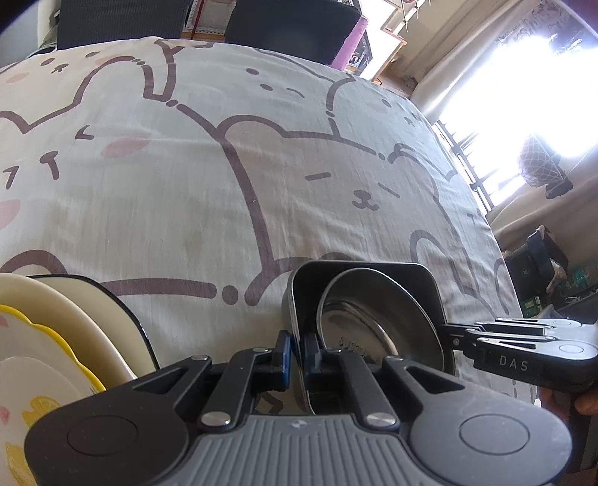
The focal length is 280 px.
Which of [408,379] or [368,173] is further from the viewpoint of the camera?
[368,173]

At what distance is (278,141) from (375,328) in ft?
0.724

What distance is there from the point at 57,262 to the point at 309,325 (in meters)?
0.190

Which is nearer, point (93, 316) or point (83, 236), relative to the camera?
point (93, 316)

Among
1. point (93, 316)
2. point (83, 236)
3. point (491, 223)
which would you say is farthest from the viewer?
point (491, 223)

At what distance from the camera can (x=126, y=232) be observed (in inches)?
7.17

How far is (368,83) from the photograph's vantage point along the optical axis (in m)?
0.474

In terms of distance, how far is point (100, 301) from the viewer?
4.67 inches

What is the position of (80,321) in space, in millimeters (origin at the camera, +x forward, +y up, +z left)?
(97, -22, 99)

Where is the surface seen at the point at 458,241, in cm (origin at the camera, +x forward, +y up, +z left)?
(35.9, 4.7, -23.4)

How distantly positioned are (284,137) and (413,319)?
23.6 cm

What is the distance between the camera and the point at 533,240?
1.260 meters

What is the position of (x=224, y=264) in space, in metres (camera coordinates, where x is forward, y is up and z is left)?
(0.207, 0.007, 0.056)

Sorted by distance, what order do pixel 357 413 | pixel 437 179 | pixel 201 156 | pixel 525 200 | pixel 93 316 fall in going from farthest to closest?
1. pixel 525 200
2. pixel 437 179
3. pixel 201 156
4. pixel 93 316
5. pixel 357 413

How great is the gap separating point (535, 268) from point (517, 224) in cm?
48.1

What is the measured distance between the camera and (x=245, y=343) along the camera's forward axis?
190mm

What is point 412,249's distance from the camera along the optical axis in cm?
30.5

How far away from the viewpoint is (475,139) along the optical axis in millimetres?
2052

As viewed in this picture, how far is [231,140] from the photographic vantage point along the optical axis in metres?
0.259

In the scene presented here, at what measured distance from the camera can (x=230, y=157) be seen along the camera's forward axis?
25.0cm

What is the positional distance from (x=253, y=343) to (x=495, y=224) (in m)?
2.328

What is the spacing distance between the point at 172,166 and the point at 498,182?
2.583 metres

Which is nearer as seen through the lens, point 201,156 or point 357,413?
point 357,413
